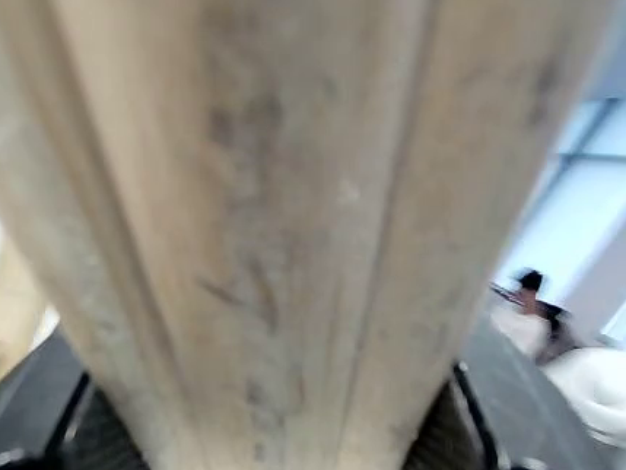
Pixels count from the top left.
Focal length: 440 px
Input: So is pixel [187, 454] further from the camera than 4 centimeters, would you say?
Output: Yes.
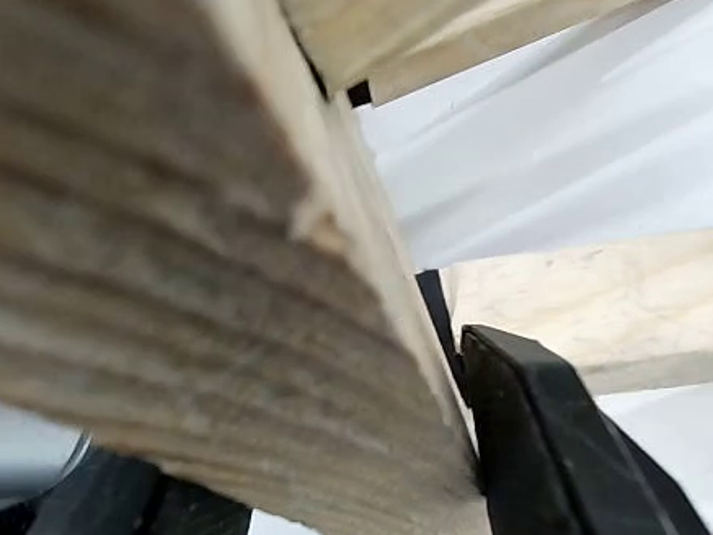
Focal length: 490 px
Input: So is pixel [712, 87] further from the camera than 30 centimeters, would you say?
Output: No.
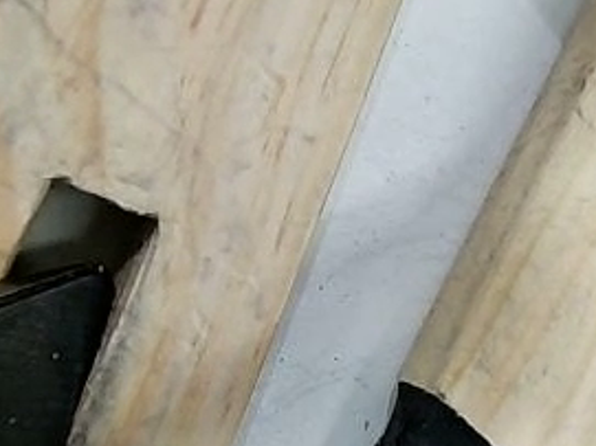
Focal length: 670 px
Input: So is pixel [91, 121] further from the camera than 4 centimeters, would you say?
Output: Yes.
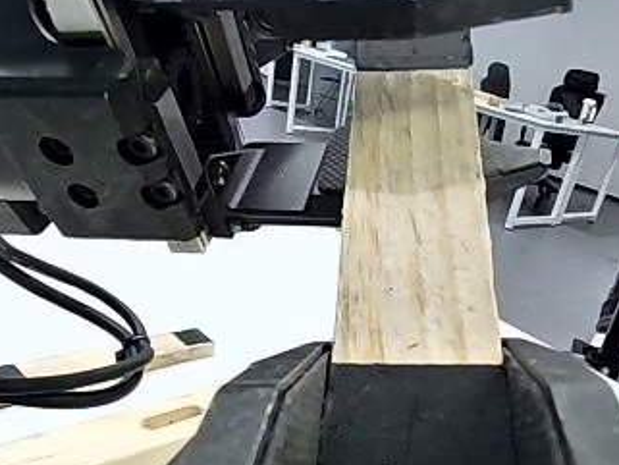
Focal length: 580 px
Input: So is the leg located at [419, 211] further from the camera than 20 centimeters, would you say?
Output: No.
